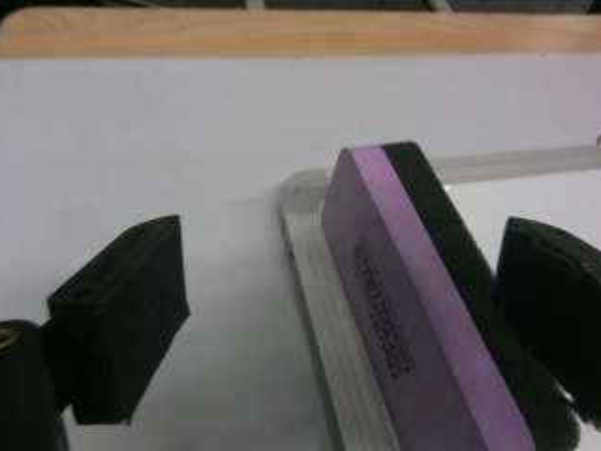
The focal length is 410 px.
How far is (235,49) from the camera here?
30.3 centimetres

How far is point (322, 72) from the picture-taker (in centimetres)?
26.8

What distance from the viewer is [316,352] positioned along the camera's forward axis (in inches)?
6.32

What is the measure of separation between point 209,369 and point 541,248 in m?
0.120

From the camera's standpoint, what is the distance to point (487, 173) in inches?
8.52

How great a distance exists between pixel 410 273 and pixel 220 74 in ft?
0.632

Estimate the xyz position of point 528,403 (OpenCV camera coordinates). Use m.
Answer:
(0.056, 0.044, 0.099)

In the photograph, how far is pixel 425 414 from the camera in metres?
0.118

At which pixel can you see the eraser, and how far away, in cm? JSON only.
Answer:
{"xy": [429, 301], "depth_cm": 11.3}

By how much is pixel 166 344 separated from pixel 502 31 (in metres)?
0.404

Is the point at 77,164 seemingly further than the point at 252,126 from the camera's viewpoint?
No

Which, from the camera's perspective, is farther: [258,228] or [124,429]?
[258,228]

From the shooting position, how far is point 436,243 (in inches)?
4.88

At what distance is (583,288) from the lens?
0.071 meters

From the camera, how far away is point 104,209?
18.8cm

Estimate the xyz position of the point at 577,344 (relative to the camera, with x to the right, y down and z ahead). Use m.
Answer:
(0.050, 0.022, 0.073)

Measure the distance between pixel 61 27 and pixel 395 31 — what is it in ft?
0.856

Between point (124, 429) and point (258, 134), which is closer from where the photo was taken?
point (124, 429)
